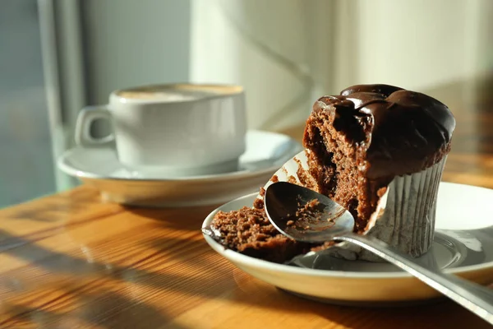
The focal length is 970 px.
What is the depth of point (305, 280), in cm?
38.3
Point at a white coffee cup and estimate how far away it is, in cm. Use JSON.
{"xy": [172, 128], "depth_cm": 57.8}
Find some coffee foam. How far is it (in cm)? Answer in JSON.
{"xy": [176, 92], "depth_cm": 63.1}
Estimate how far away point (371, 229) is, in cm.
43.5
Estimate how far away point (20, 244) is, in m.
0.498
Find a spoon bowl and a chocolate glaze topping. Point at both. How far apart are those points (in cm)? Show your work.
Spoon bowl: pixel (310, 212), depth ≈ 44.1 cm
Chocolate glaze topping: pixel (392, 127), depth ≈ 42.0 cm
Difference in the image plane ≈ 5.1 cm
Depth difference = 44.1 - 42.0 = 2.1 cm
Straight-line distance = √(difference in the image plane² + depth difference²) = √(5.1² + 2.1²) = 5.5 cm
